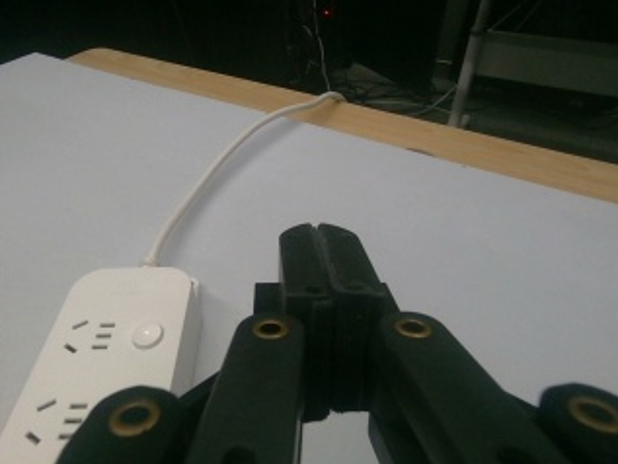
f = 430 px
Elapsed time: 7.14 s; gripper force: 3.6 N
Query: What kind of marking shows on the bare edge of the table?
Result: Light wood grain
Query: Please report how much more distance separates the camera from the spot at pixel x=342, y=108 than from the point at x=104, y=373. Reply in plain English.
Result: About 12.3 in further away.
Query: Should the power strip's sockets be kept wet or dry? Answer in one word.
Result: Dry
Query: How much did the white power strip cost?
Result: The photo can't show what the power strip cost.
Query: Range to the table at x=478, y=153? Reply in plain English.
Result: Roughly 16.9 in from the viewpoint.
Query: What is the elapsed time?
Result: 7.14 s
